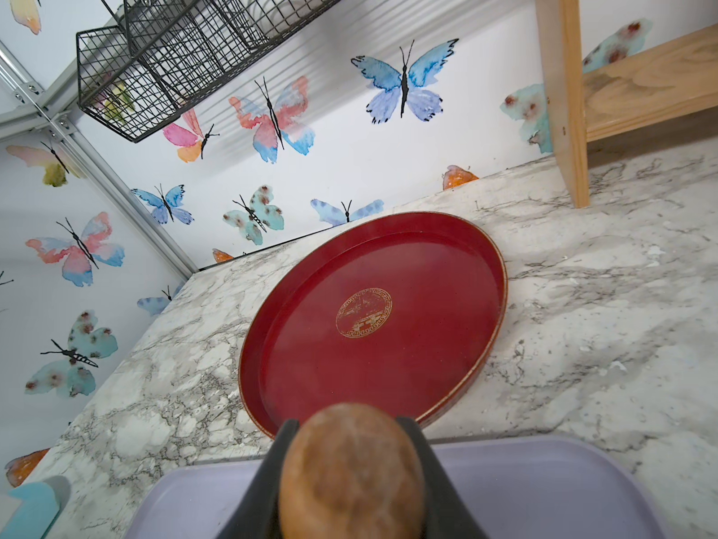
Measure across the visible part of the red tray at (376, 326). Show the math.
Physical span: about 29.1 cm
Opposite edges: (248, 332), (504, 311)
Span in the image = sqrt((504 - 248)^2 + (332 - 311)^2) = 257 px
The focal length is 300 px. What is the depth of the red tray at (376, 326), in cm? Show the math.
Depth = focal length * physical span / span in the image = 300 * 29.1 / 257 = 34.0 cm
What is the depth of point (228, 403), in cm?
34.7
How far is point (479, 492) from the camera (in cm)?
18.5
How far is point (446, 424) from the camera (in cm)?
22.3
